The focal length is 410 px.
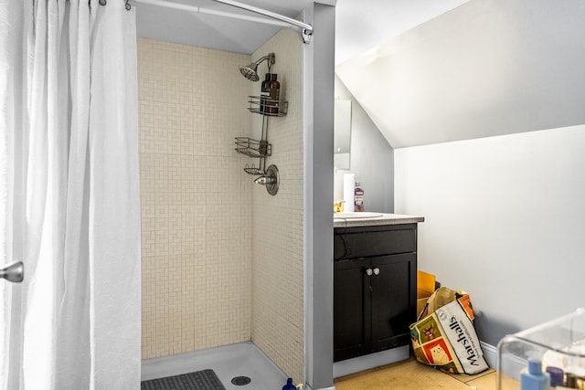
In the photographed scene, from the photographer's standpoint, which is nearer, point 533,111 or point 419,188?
point 533,111

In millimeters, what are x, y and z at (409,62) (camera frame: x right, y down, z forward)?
(761, -865, 2707)

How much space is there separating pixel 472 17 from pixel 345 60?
3.37 ft

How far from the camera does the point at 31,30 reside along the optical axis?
155cm

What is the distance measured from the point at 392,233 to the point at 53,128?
1918mm

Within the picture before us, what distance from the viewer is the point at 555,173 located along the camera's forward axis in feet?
7.61

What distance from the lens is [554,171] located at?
91.4 inches

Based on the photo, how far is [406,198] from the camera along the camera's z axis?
3.32 m

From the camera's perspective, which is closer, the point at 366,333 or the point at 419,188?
the point at 366,333

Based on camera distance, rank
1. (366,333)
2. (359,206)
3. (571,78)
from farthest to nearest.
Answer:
1. (359,206)
2. (366,333)
3. (571,78)

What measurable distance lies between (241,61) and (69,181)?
1532mm

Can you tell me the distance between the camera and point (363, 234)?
2.48 m

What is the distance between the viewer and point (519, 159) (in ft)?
8.23

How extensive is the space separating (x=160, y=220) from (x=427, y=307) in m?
1.80

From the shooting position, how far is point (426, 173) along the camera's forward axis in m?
3.14

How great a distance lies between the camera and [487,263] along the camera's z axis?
2691mm

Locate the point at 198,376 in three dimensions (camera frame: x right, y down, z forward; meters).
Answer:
(-0.56, 1.08, 2.47)

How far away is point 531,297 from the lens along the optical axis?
243cm

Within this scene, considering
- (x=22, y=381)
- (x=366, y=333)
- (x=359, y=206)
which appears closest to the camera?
(x=22, y=381)

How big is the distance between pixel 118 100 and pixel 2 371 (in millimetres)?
1078

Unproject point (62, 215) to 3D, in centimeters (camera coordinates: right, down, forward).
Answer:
(-90, 8, 163)

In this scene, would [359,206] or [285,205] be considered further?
[359,206]

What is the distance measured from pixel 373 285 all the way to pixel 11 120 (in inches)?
78.8
